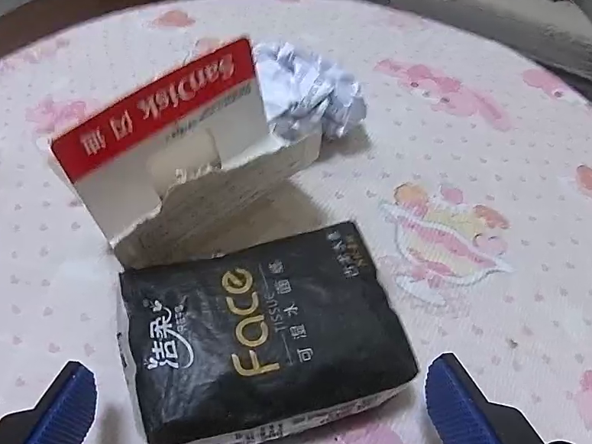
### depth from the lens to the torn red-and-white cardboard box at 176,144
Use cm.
16.1

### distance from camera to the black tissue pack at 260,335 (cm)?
11.5

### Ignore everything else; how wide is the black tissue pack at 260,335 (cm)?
7.3

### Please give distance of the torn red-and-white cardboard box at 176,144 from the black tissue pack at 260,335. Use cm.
7.8

